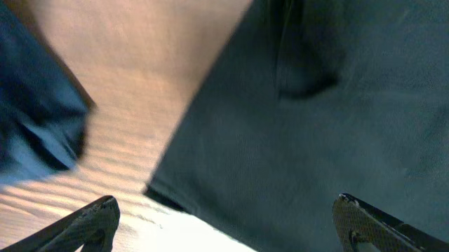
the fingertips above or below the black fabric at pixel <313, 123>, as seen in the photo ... below
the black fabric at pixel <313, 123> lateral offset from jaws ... 74 millimetres right
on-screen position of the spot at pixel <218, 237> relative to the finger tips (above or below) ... below
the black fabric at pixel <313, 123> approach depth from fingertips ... 102 millimetres
